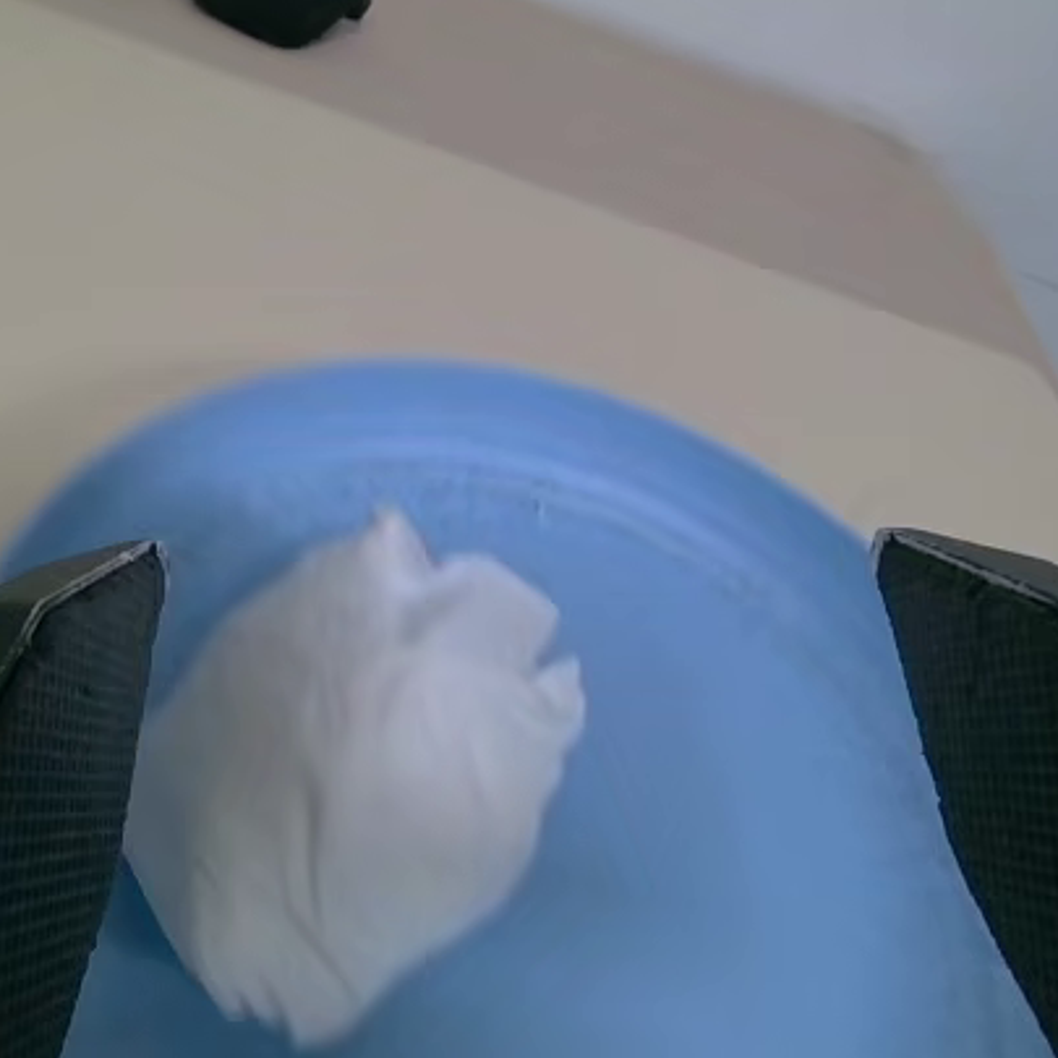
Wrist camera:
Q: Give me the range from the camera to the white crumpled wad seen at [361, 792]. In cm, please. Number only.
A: 16.0
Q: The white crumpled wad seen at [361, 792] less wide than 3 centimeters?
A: No
